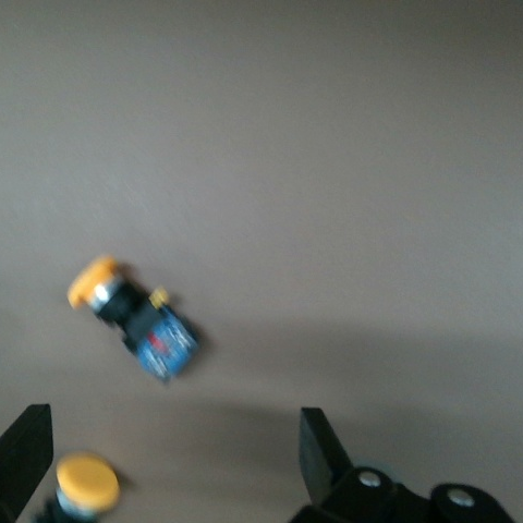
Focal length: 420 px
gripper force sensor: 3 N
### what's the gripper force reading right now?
3 N

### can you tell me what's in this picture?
a plain grey surface with two small objects that have yellow-orange round tops, one with a blue body, and black gripper parts along the bottom edge.

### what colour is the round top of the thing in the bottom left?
it's yellow.

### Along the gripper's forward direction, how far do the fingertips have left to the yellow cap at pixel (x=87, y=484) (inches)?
3.2 inches

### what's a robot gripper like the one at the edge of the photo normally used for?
grabbing and holding things

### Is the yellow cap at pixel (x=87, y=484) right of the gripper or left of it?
Left

